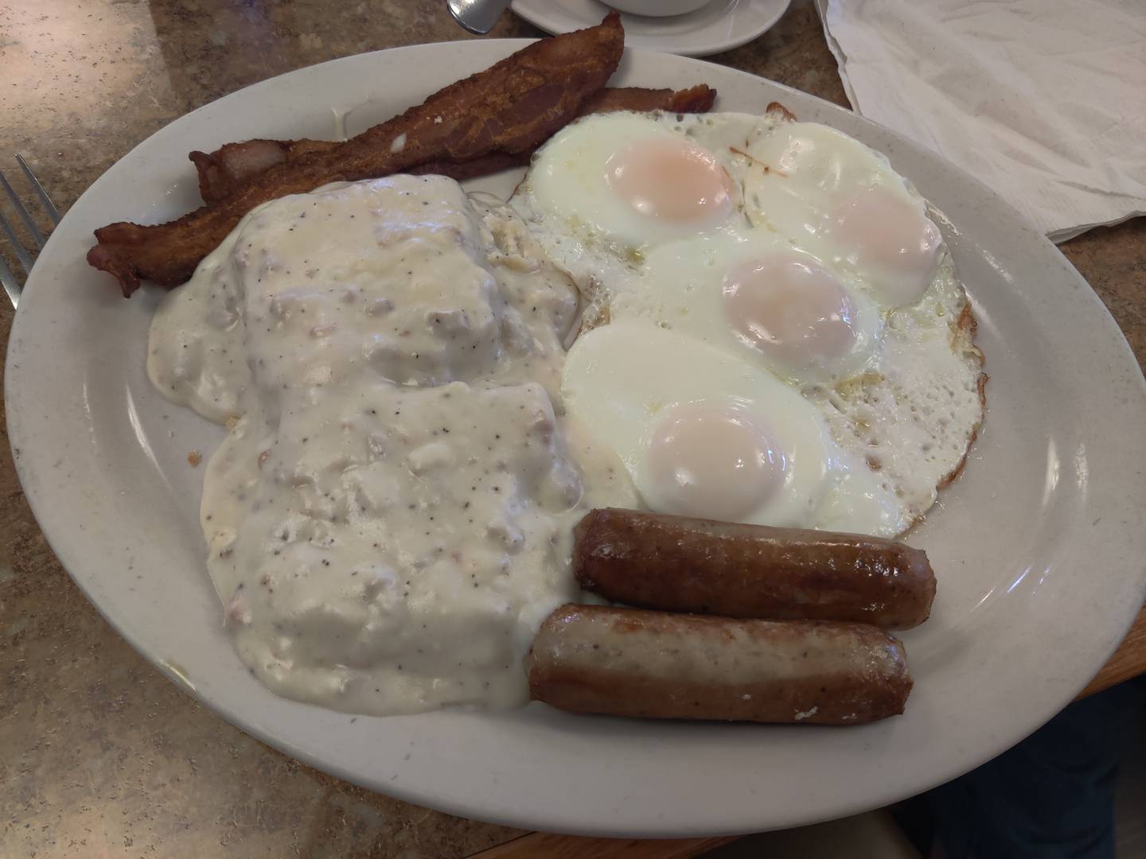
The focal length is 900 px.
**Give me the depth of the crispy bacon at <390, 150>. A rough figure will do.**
29 cm from the camera.

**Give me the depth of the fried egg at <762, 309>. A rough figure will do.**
27 cm from the camera.

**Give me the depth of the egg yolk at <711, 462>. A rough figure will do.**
24 cm from the camera.

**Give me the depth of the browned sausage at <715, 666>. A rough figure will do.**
20 cm from the camera.

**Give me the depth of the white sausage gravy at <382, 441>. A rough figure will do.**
22 cm from the camera.

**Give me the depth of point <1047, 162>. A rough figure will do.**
35 cm from the camera.

